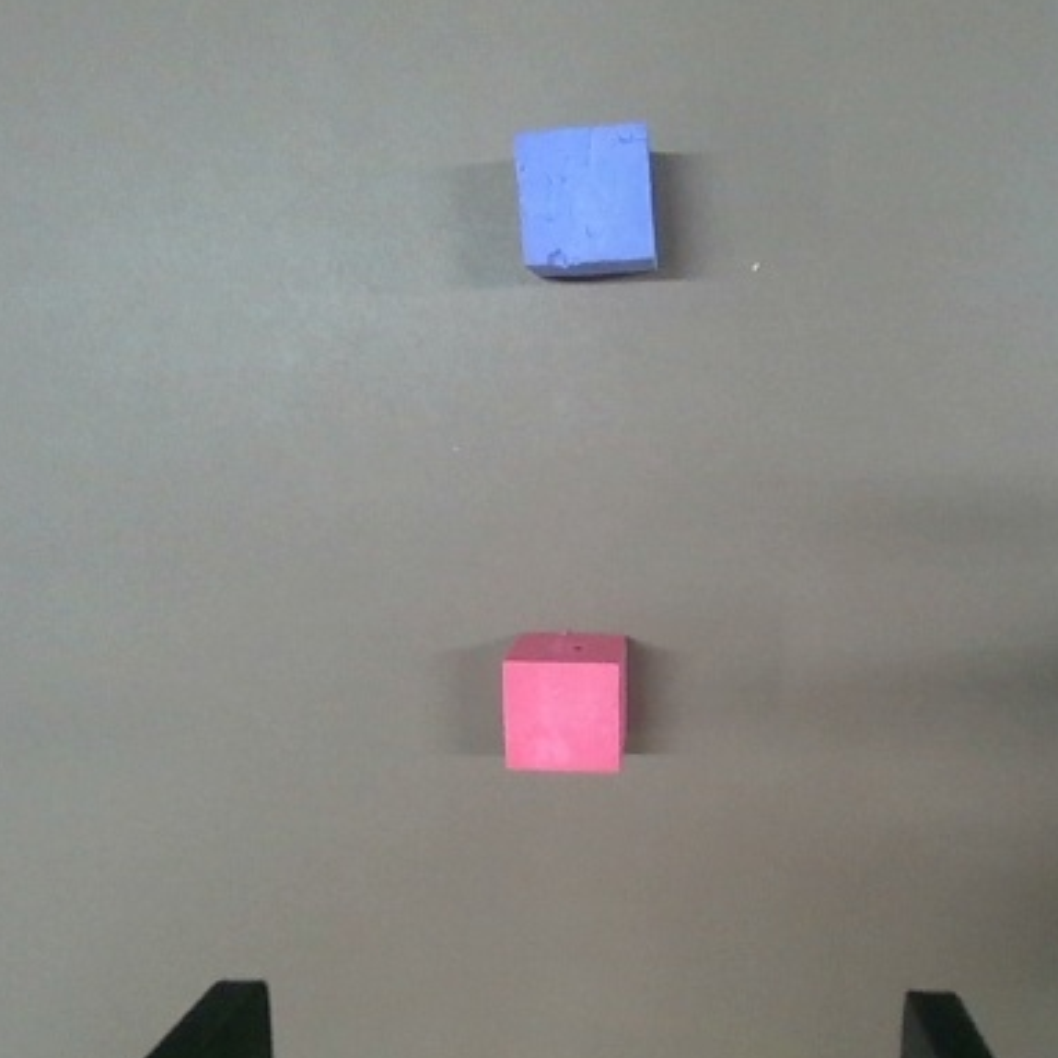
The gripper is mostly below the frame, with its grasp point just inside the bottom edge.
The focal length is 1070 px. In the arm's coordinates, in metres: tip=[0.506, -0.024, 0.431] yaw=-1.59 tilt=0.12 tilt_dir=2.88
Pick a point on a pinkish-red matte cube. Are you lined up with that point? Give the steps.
Pinkish-red matte cube: pixel (564, 675)
Where the gripper would land: (658, 600)
Offset right in the picture: about -0.046 m
Offset up in the picture: about -0.028 m
Picture right, in the arm's axes = (cos(yaw), sin(yaw)) = (cos(-1.59), sin(-1.59)) = (-0.019, -1.000)
Picture up, in the arm's axes = (-sin(yaw), cos(yaw)) = (1.000, -0.019)
Move = offset right * picture right + offset up * picture up = -0.046 * (-0.019, -1.000) + (-0.028) * (1.000, -0.019) = (-0.027, 0.047) m
New position = tip + move = (0.506, -0.024) + (-0.027, 0.047) = (0.479, 0.023) m
Distance to move = sqrt((-0.027)^2 + 0.047^2) = 0.054 m
Lined up (within 0.02 m)? 0.054 >= 0.02, so no
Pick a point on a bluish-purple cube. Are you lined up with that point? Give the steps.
Bluish-purple cube: pixel (581, 178)
Where the gripper would land: (658, 600)
Offset right in the picture: about -0.030 m
Offset up in the picture: about 0.206 m
Picture right, in the arm's axes = (cos(yaw), sin(yaw)) = (cos(-1.59), sin(-1.59)) = (-0.019, -1.000)
Picture up, in the arm's axes = (-sin(yaw), cos(yaw)) = (1.000, -0.019)
Move = offset right * picture right + offset up * picture up = -0.030 * (-0.019, -1.000) + 0.206 * (1.000, -0.019) = (0.207, 0.026) m
New position = tip + move = (0.506, -0.024) + (0.207, 0.026) = (0.713, 0.002) m
Distance to move = sqrt(0.207^2 + 0.026^2) = 0.209 m
Lined up (within 0.02 m)? 0.209 >= 0.02, so no
